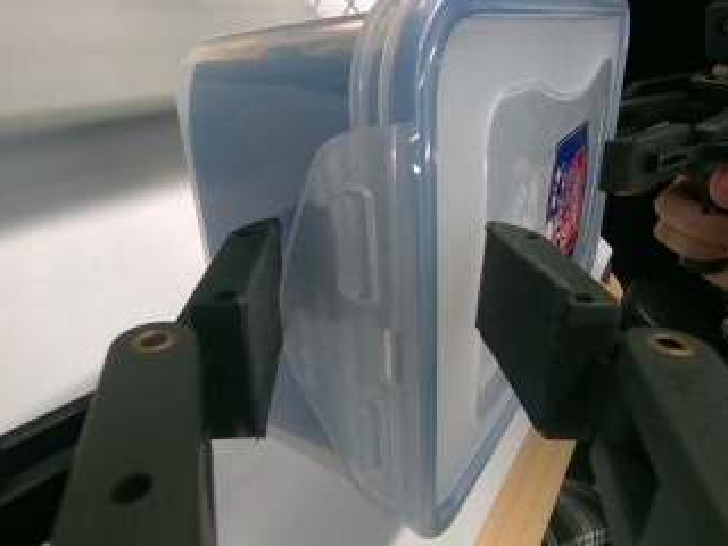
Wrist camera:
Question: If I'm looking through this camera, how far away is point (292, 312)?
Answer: 13.6 cm

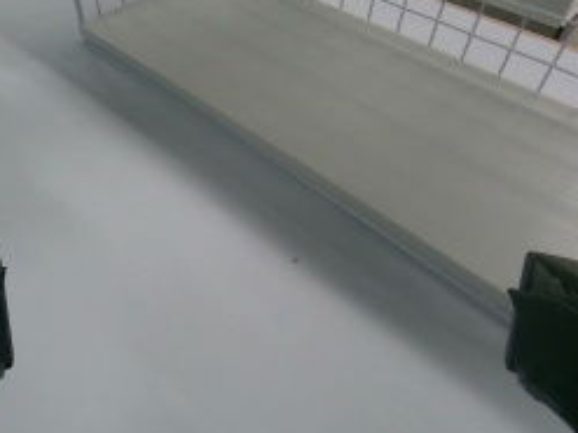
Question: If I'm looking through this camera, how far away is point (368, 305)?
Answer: 24.8 cm

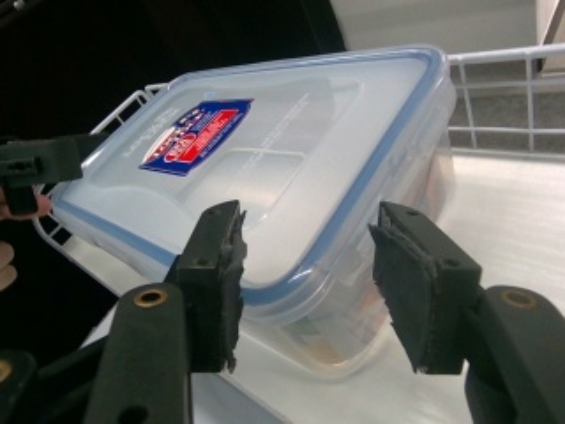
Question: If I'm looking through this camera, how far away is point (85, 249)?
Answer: 31.4 cm

